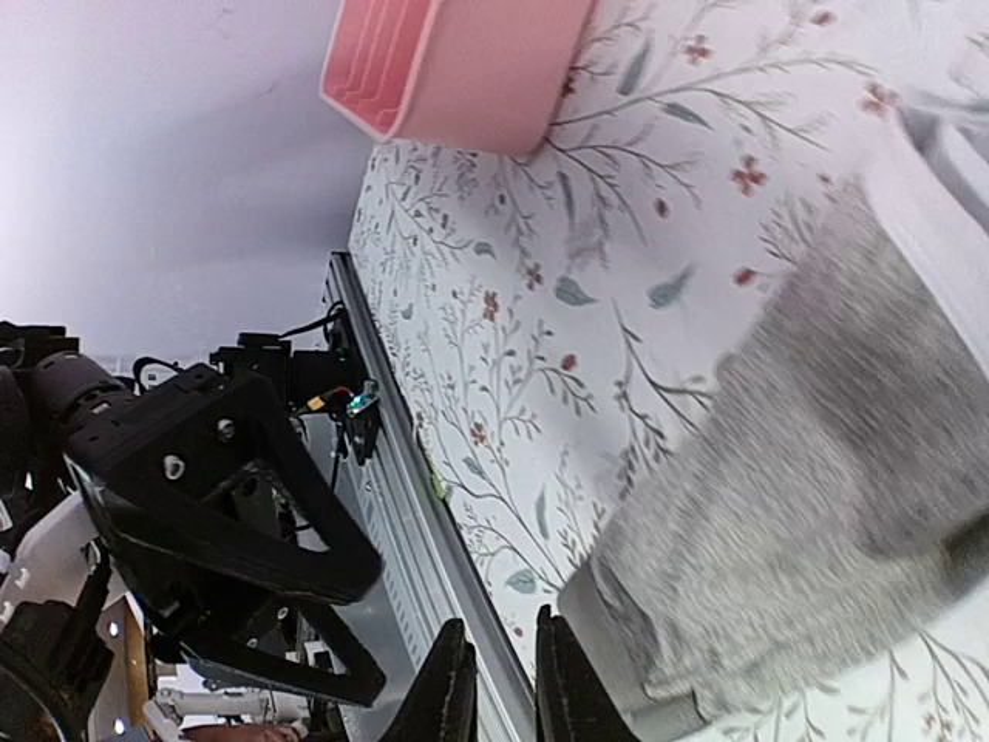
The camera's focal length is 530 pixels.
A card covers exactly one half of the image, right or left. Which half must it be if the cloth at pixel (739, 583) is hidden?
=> right
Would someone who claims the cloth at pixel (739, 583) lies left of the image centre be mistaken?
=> yes
